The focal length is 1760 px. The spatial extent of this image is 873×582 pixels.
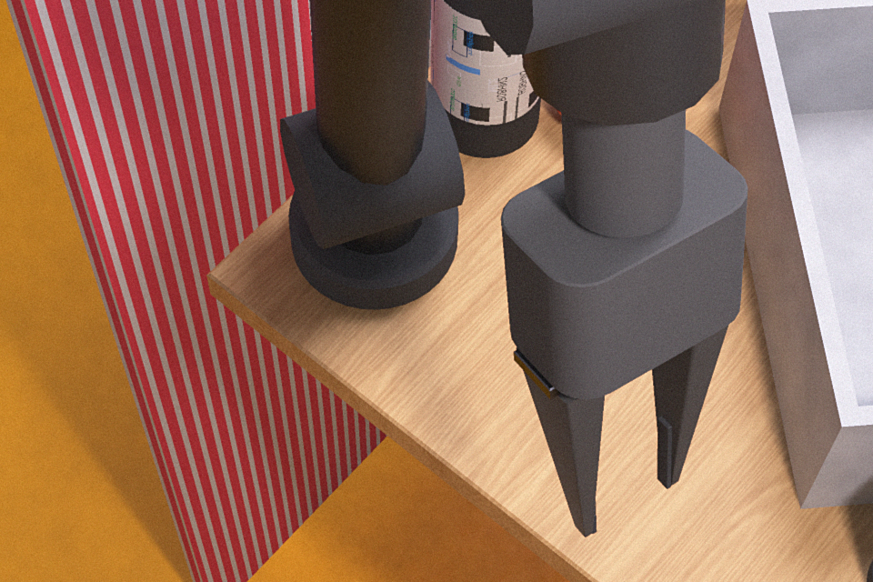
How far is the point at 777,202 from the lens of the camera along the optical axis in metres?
1.077

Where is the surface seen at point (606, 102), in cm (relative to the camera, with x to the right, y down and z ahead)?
(5.2, -5.8, 54.3)

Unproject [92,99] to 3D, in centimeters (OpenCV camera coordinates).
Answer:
(-22.0, -12.2, 112.1)

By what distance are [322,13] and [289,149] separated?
18.3 centimetres

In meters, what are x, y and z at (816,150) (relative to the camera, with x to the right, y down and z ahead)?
(0.260, -0.096, 1.202)

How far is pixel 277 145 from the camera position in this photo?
137.1 cm

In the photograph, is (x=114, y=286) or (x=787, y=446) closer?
(x=787, y=446)

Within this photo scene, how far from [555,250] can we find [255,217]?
2.738ft

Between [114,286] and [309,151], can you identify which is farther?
[114,286]

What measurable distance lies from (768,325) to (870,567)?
0.168m

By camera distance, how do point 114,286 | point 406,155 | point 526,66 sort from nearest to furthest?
point 526,66 < point 406,155 < point 114,286

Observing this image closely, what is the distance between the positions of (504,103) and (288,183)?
0.328 metres

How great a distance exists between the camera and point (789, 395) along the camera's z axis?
3.550 feet

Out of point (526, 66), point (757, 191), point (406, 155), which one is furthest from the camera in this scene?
point (757, 191)

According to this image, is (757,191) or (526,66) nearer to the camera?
(526,66)

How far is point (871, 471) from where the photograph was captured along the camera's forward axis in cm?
103.3

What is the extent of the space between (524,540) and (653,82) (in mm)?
592

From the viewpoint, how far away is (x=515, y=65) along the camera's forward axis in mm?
1113

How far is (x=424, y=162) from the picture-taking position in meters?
1.051

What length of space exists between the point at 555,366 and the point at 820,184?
23.83 inches

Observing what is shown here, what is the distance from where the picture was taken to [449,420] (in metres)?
1.103

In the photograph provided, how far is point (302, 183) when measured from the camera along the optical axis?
3.523 feet

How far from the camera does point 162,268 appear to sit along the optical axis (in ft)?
4.397
